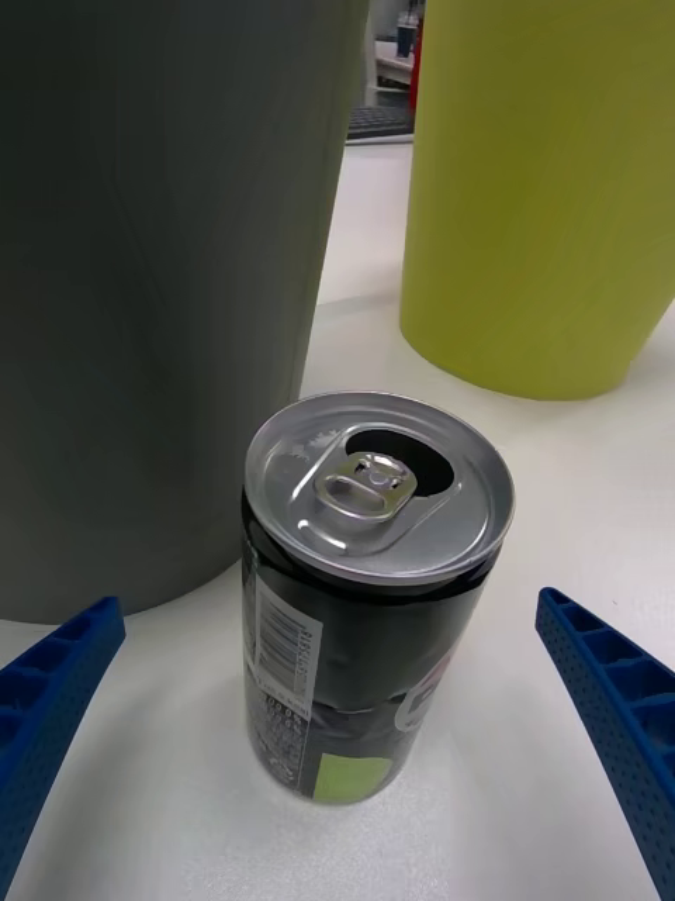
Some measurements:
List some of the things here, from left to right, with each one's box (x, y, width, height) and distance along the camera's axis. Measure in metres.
1. dark gray bin: [0, 0, 368, 622]; 0.103 m
2. black metal can: [242, 393, 271, 409]; 0.098 m
3. black keyboard: [347, 107, 68, 34]; 0.816 m
4. yellow-green bin: [401, 0, 274, 398]; 0.267 m

